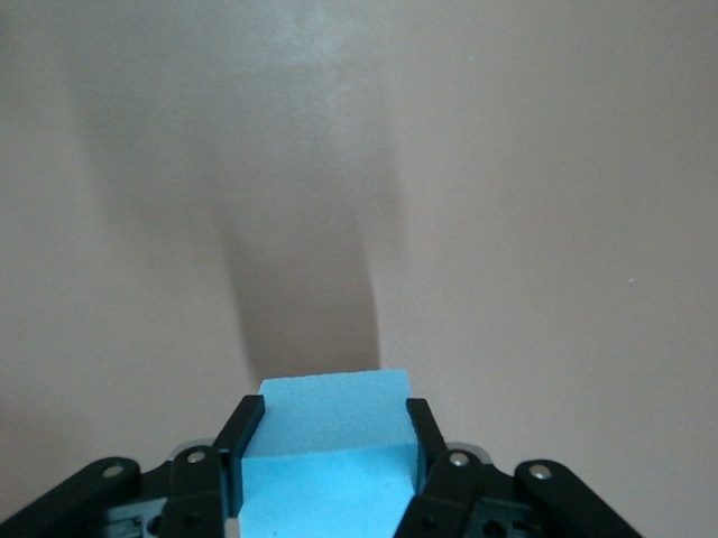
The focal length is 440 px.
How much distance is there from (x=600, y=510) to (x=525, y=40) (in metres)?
0.21

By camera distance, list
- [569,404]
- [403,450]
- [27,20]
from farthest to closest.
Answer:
1. [569,404]
2. [27,20]
3. [403,450]

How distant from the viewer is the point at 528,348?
24.0cm

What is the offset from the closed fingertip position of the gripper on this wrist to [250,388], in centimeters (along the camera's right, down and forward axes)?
(-4.8, -0.2, 6.4)

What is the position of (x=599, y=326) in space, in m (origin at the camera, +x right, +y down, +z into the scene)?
(0.133, 0.030, 0.242)

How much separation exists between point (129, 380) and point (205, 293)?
0.199 ft

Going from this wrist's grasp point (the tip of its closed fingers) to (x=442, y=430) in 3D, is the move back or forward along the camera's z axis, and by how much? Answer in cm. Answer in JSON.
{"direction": "forward", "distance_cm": 7.7}

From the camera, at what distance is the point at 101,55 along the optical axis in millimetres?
199

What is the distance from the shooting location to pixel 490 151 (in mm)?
223

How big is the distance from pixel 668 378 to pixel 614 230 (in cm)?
9.5

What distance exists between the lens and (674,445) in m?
0.26

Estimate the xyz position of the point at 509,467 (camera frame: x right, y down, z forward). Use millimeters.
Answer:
(85, 112, 249)

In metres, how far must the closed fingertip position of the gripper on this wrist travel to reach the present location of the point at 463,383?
0.10

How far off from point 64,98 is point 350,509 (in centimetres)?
21.6

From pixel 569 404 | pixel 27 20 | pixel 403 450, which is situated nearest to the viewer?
pixel 403 450

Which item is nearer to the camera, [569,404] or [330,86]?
[330,86]

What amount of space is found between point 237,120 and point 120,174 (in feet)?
0.20

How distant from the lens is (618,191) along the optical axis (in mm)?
232

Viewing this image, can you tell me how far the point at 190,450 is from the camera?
0.384 ft

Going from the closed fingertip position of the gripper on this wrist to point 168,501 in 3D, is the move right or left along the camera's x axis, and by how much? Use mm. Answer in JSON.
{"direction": "left", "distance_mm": 30}

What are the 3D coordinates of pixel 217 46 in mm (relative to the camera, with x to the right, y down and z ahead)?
(-69, -107, 204)

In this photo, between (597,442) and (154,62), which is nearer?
(154,62)

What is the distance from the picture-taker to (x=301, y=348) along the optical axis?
22.8cm

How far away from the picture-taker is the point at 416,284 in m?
0.23

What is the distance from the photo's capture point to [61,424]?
22.2 centimetres

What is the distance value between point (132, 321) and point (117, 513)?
0.13m
